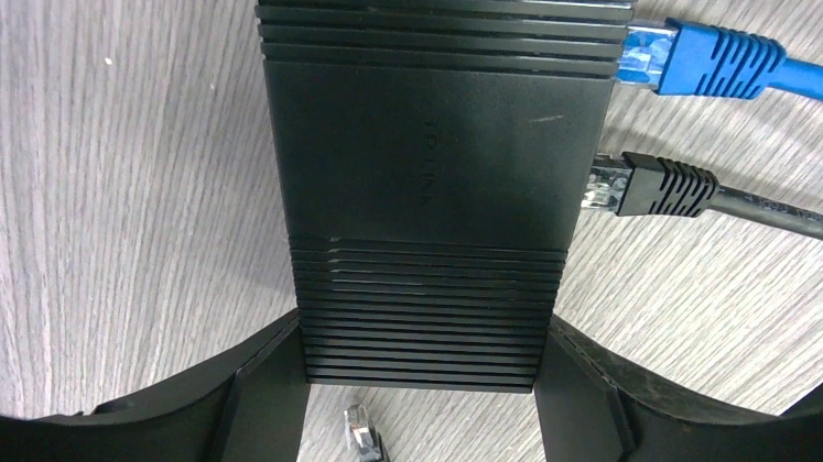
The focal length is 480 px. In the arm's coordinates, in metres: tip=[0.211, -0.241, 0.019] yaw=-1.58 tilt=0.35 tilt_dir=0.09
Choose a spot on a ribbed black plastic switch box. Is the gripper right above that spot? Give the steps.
Ribbed black plastic switch box: pixel (440, 92)
Going straight down, the gripper lands at: (418, 317)
Offset right in the image: about 0.006 m
Offset up in the image: about 0.073 m
Image right, in the arm's axes = (cos(yaw), sin(yaw)) = (cos(-1.58), sin(-1.58)) = (-0.009, -1.000)
Image up, in the arm's axes = (-sin(yaw), cos(yaw)) = (1.000, -0.009)
Move = offset right * image right + offset up * image up = 0.006 * (-0.009, -1.000) + 0.073 * (1.000, -0.009) = (0.073, -0.007) m
Goal = tip + move = (0.211, -0.241) + (0.073, -0.007) = (0.284, -0.248) m
Distance to move = sqrt(0.073^2 + (-0.007)^2) = 0.073 m
Lined up (within 0.02 m)? 0.073 >= 0.02, so no
